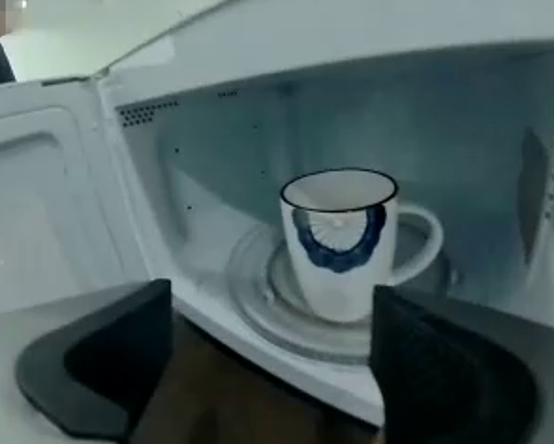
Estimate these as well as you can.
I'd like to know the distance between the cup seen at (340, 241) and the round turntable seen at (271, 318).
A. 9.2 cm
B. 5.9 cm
A
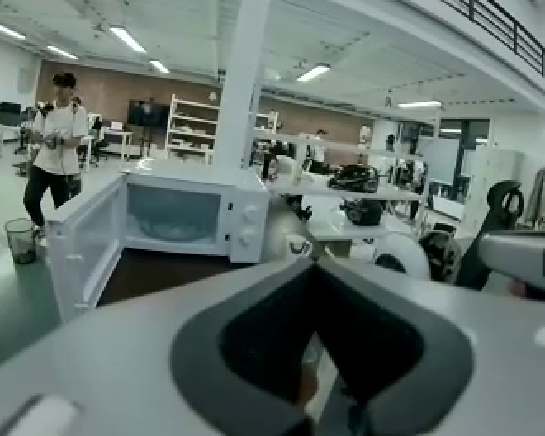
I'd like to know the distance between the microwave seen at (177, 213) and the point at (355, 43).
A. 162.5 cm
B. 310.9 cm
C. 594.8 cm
B
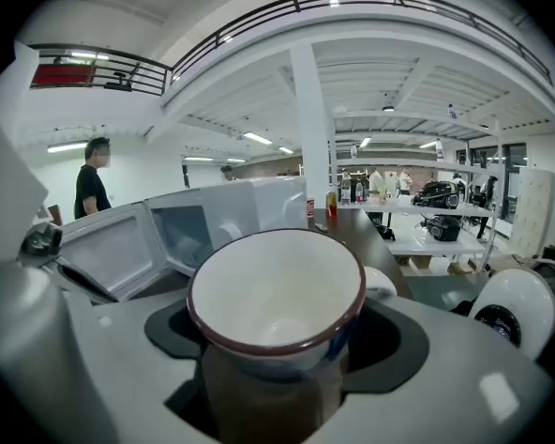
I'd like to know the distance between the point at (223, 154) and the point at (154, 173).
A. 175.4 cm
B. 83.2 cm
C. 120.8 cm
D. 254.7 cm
D
